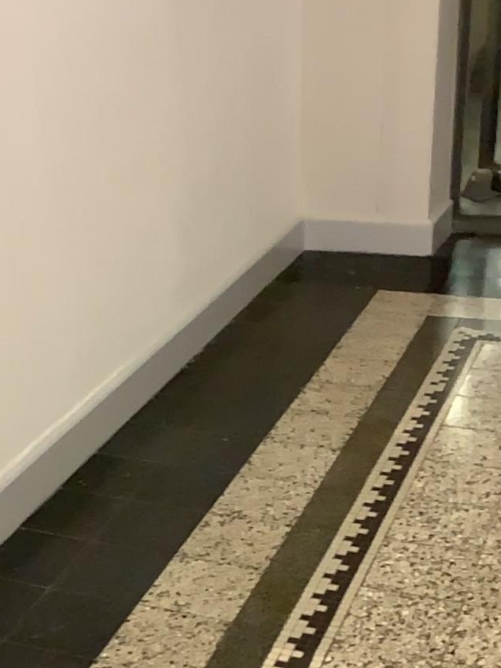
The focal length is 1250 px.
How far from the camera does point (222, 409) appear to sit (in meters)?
3.33

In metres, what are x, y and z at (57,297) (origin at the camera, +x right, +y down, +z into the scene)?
(-0.45, -0.09, 2.93)

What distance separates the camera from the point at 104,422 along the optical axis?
3185 mm

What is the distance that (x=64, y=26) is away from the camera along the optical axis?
112 inches

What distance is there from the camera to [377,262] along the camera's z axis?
455 centimetres

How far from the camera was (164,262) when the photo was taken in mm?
3507

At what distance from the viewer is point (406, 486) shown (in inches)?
115

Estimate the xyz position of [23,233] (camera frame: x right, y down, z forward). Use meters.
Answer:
(-0.50, -0.22, 2.74)

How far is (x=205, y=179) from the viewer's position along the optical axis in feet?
12.3

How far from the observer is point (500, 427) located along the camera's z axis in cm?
321

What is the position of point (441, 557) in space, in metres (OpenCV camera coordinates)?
(0.40, 0.47, 2.61)

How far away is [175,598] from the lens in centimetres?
245
